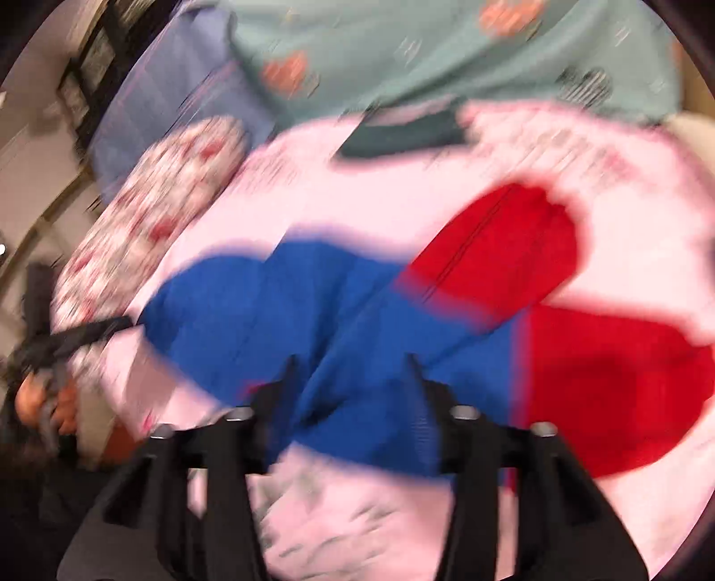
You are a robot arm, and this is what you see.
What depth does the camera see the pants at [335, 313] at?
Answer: Approximately 0.244 meters.
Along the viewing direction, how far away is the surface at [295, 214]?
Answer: The camera is 0.444 meters from the surface at [295, 214].
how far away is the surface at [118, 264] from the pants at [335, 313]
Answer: Around 0.545 meters, point to point.
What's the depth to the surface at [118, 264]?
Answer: About 0.437 meters from the camera.
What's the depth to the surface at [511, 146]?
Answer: That's 0.388 meters.
